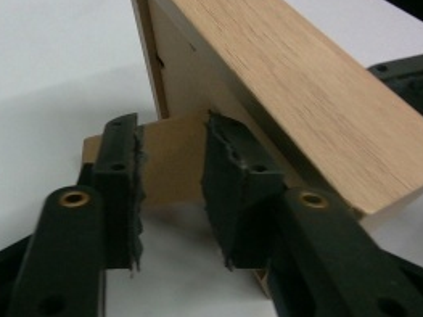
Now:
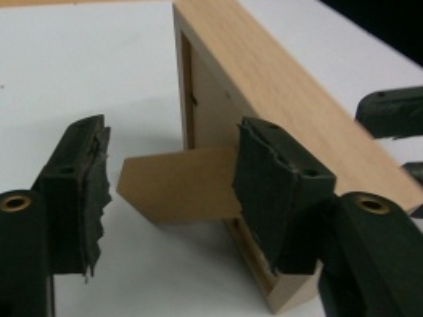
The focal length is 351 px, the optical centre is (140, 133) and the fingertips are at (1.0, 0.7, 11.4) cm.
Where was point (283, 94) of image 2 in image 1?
[260, 34]
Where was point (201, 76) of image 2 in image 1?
[162, 28]
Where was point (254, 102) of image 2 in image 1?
[224, 49]
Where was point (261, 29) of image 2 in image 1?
out of view
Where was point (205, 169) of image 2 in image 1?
[179, 142]
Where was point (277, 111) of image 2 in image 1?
[254, 58]
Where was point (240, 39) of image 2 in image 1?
out of view
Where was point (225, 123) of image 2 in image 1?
[196, 84]
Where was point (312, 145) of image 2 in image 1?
[303, 98]
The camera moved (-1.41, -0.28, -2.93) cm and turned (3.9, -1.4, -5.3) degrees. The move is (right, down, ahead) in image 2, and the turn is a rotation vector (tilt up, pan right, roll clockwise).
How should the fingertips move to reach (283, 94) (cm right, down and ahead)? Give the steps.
In image 1: (260, 34)
Lens distortion: small
Corrected for the turn = (260, 34) rotated by (-3.9, 1.4, 5.3) degrees = (275, 70)
Parallax in y = 70 - 94 = -24 px
Pixels from centre = 70 - 133 = -63 px
Depth = (focal length * move down - pixels from centre * move ahead) / parallax = (351 * (-0.28) - (-63) * (-2.93)) / (-24) = (-98.28 - 184.59) / (-24) = -282.87 / (-24) = 11.8 cm
Right of the camera = (x - centre x) * depth / focal length = (283 - 140) * 11.8 / 351 = 4.8 cm
Down from the camera = (y - centre y) * depth / focal length = (94 - 133) * 11.8 / 351 = -1.3 cm
From the fingertips = (right, down, depth) - fingertips = (4.8, -1.3, 11.8) - (1.0, 0.7, 11.4) = (3.8, -2.0, 0.4) cm
Between the fingers? no
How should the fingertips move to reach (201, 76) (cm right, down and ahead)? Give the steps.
In image 1: (162, 28)
Lens distortion: small
Corrected for the turn = (162, 28) rotated by (-3.9, 1.4, 5.3) degrees = (179, 56)
Parallax in x = 179 - 201 = -22 px
Pixels from centre = 179 - 140 = 39 px
Depth = (focal length * move right - pixels from centre * move ahead) / parallax = (351 * (-1.41) - 39 * (-2.93)) / (-22) = (-494.91 - (-114.27)) / (-22) = -380.64 / (-22) = 17.3 cm
Right of the camera = (x - centre x) * depth / focal length = (201 - 140) * 17.3 / 351 = 3.0 cm
Down from the camera = (y - centre y) * depth / focal length = (76 - 133) * 17.3 / 351 = -2.8 cm
From the fingertips = (right, down, depth) - fingertips = (3.0, -2.8, 17.3) - (1.0, 0.7, 11.4) = (2.0, -3.5, 5.9) cm
Between the fingers? no
